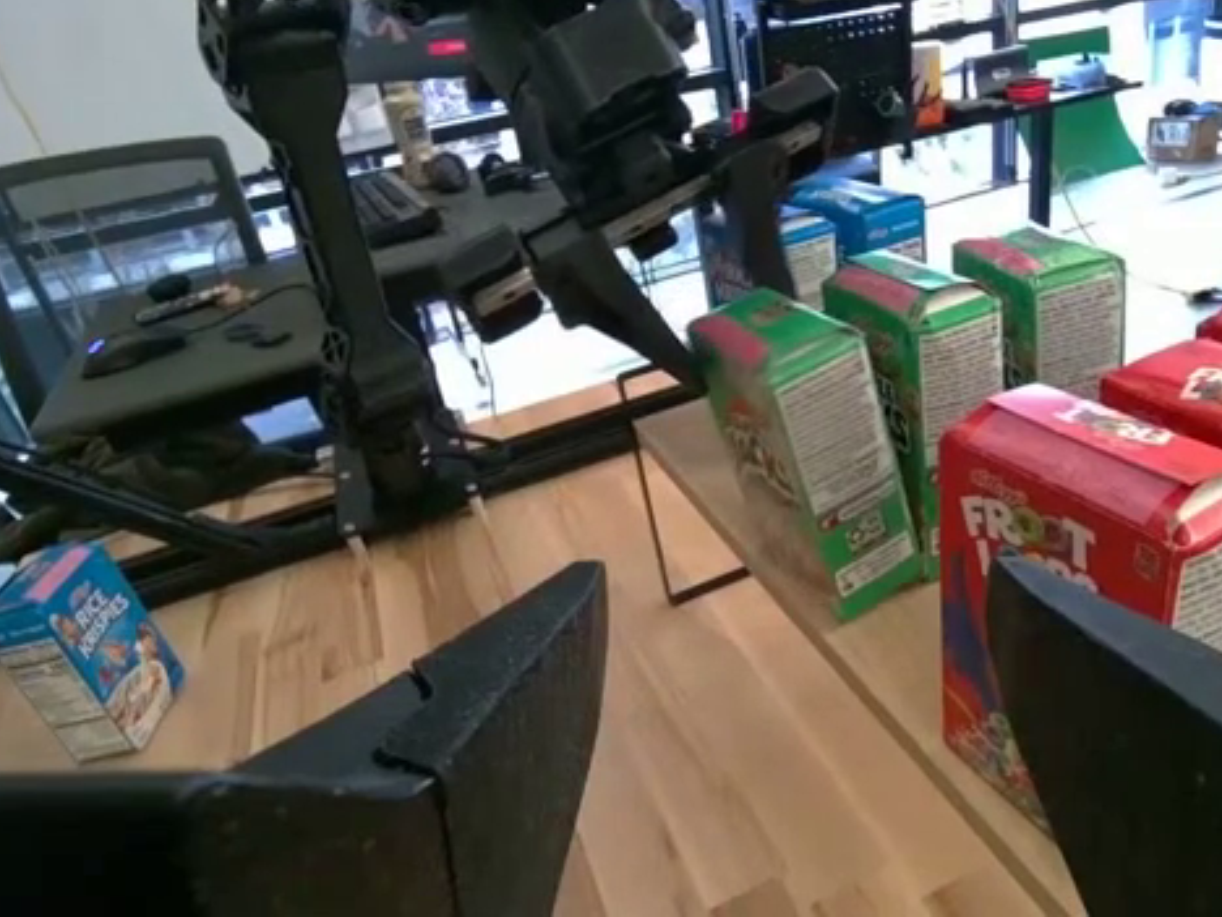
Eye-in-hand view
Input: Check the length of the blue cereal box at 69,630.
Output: 135 millimetres.
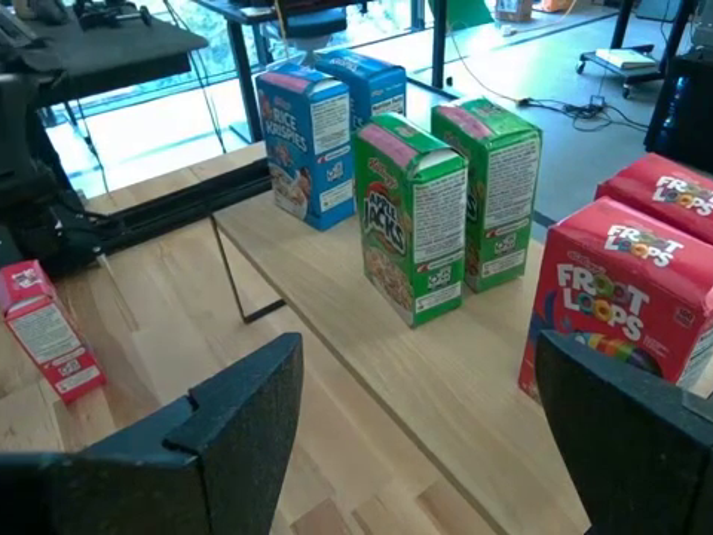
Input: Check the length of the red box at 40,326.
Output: 140 millimetres.
